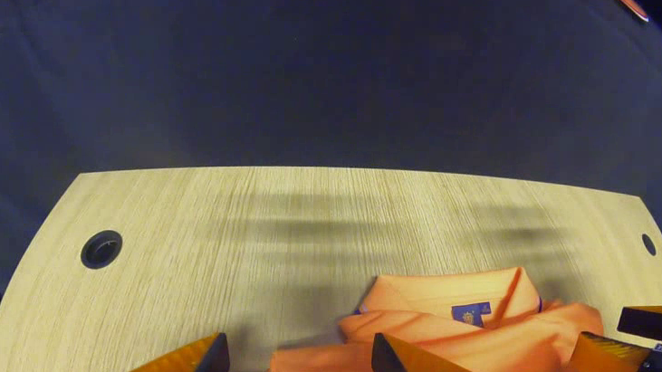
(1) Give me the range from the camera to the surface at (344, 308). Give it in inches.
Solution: 9.0 inches
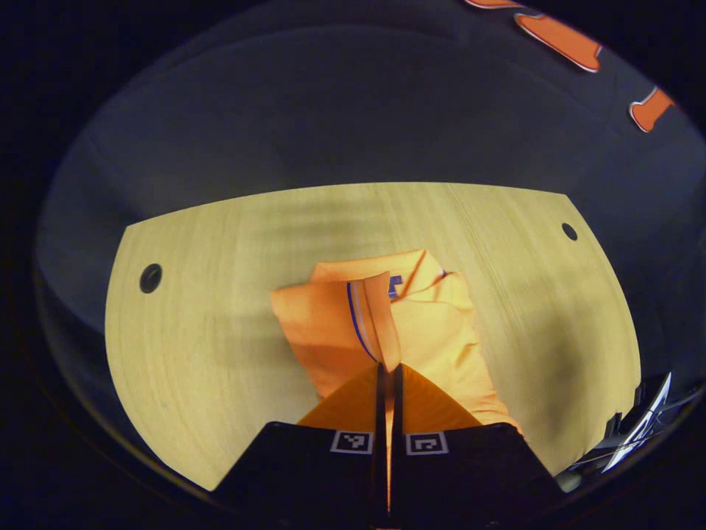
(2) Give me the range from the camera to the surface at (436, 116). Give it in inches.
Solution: 9.1 inches
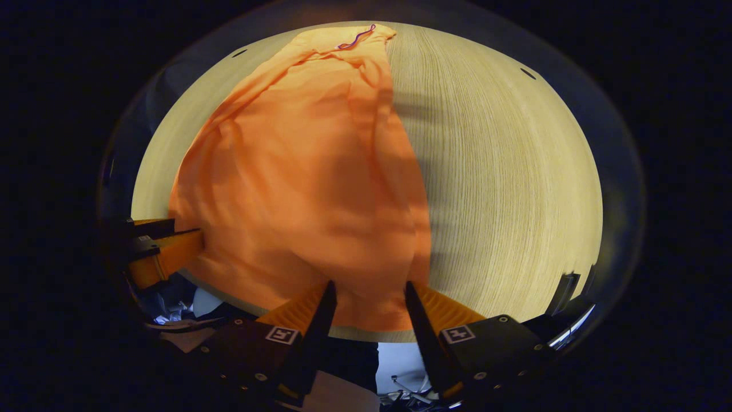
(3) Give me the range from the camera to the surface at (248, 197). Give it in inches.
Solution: 5.3 inches
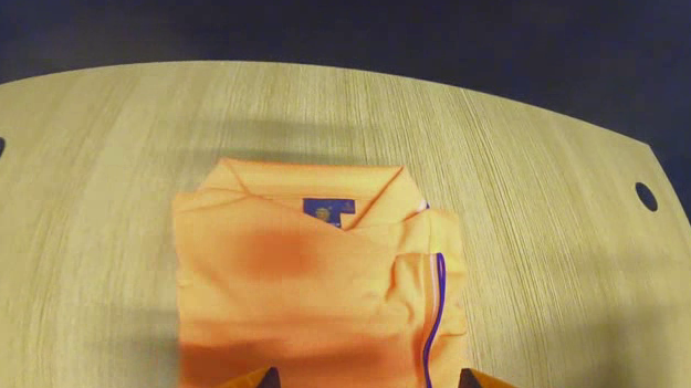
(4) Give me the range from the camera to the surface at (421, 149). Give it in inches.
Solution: 12.7 inches
